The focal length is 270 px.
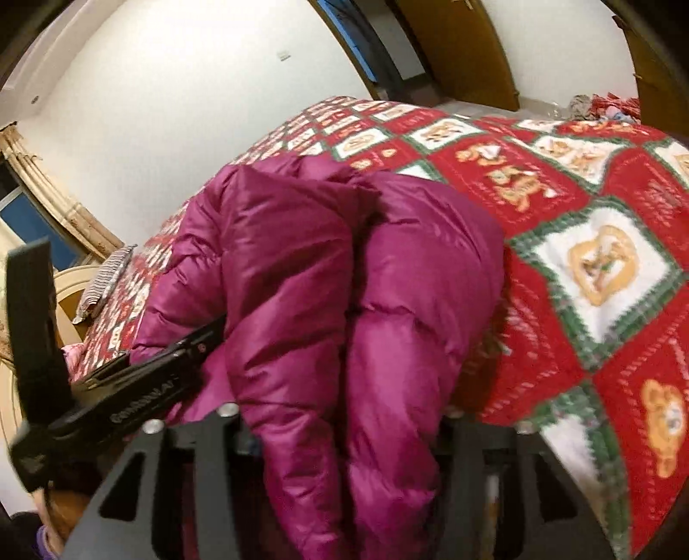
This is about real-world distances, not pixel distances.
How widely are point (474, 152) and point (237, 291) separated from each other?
0.22 m

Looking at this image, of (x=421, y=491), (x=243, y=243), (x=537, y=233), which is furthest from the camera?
(x=537, y=233)

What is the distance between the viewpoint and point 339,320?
0.274ft

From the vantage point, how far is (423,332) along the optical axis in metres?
0.07

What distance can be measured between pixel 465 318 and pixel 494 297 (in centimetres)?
2.3

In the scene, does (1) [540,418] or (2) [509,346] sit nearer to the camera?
(1) [540,418]

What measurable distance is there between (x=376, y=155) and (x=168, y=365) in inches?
10.87

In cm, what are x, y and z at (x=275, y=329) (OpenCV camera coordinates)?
(-1.8, 0.9, 7.3)

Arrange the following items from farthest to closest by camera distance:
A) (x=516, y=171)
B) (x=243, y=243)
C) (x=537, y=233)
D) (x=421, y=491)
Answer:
(x=516, y=171) > (x=537, y=233) > (x=243, y=243) > (x=421, y=491)

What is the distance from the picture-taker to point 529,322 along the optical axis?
0.09 meters

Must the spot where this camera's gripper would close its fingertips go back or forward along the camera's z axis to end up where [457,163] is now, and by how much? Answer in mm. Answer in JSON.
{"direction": "forward", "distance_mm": 55}

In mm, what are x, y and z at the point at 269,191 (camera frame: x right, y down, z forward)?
(-23, -35, 81)

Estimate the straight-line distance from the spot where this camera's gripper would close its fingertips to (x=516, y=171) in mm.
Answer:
180

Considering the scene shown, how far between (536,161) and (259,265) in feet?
0.67

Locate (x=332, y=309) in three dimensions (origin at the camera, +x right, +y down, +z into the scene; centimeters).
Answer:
(-0.2, 0.4, 8.3)

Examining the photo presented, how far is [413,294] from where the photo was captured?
3.16 inches

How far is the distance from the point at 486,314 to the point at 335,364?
0.192 feet

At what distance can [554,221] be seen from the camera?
0.356 feet

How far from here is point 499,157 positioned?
16.2 centimetres

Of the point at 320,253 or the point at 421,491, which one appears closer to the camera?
the point at 421,491

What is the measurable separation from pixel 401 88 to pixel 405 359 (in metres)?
3.07

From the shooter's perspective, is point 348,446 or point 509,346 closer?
point 348,446

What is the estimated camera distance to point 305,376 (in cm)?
7.2

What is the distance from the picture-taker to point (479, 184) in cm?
15.7

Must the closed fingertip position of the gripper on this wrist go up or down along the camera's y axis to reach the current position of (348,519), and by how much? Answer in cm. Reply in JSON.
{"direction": "down", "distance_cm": 3.0}

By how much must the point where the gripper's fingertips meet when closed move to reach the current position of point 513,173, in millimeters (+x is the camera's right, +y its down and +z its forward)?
(123, -125, 16)

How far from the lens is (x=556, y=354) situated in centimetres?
7.9
